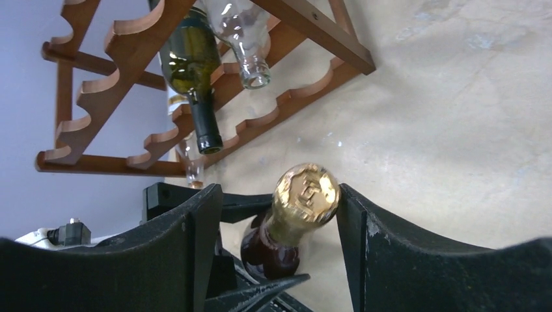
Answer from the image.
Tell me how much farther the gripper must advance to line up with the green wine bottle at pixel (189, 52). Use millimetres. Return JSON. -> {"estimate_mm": 223}
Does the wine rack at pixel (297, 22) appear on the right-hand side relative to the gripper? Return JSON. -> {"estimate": true}
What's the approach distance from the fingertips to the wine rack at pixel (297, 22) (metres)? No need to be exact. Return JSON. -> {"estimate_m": 0.17}
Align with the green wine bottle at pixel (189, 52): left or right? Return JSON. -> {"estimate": "left"}
